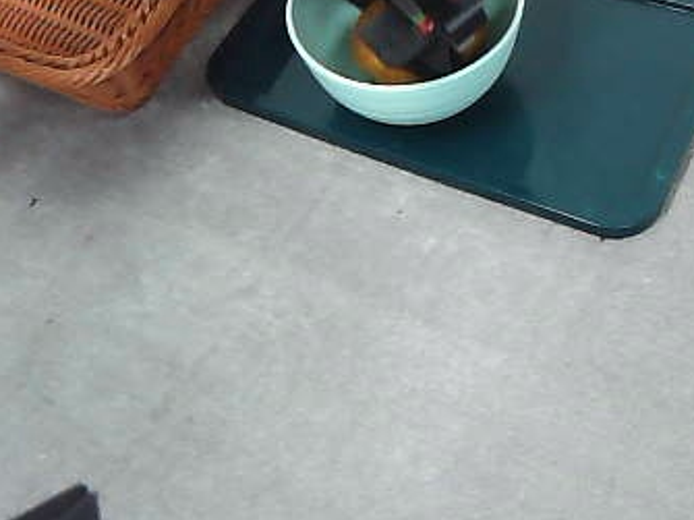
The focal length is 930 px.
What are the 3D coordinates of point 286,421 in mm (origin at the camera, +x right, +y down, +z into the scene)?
(-27, 74, 427)

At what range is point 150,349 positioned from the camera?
0.460 meters

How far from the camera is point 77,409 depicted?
1.476 feet

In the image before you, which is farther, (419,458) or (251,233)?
(251,233)

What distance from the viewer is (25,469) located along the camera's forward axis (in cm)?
43.8

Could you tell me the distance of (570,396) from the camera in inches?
16.04

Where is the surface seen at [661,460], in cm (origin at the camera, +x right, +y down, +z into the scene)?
(13.3, 8.5, 38.4)

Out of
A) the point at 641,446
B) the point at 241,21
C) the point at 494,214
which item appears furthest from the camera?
the point at 241,21

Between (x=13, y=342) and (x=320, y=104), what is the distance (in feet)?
0.652

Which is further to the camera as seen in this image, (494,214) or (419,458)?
(494,214)

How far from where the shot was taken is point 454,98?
453mm

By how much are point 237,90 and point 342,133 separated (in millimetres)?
71

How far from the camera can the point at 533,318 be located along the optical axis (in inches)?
16.98

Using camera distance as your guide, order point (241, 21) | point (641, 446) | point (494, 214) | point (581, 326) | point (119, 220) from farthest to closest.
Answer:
point (241, 21), point (119, 220), point (494, 214), point (581, 326), point (641, 446)

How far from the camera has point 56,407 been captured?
1.485 ft

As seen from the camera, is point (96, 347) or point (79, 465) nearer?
point (79, 465)

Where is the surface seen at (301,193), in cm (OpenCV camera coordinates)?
(-2.4, -3.5, 49.4)

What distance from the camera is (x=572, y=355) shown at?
41.8cm

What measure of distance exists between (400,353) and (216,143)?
168 millimetres

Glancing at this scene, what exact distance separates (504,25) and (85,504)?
1.285 feet

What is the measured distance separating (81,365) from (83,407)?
22 millimetres

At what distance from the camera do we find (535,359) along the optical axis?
0.420 m

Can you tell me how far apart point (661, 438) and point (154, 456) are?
225 millimetres
